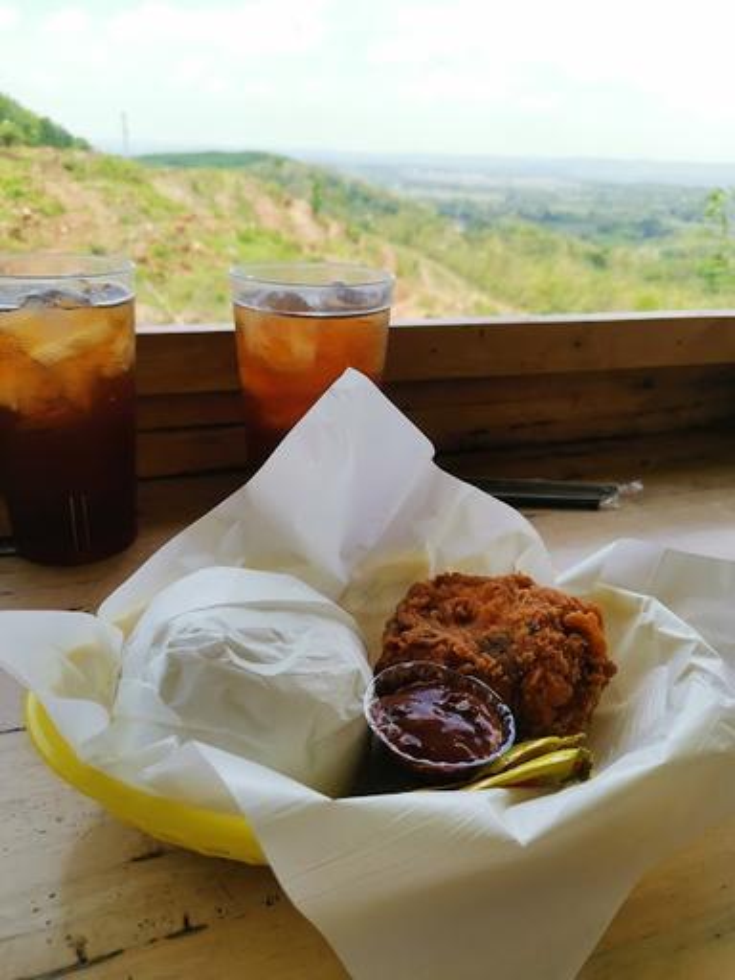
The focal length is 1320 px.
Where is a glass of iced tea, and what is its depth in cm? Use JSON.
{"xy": [303, 337], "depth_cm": 76.4}
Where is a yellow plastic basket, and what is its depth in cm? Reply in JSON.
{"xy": [142, 802], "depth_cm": 51.9}
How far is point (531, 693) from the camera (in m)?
0.60
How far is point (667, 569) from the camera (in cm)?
67.6
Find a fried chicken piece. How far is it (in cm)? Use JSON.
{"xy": [508, 645], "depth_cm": 61.6}
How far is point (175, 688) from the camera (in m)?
0.55
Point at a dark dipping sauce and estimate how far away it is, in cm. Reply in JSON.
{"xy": [439, 724], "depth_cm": 56.6}
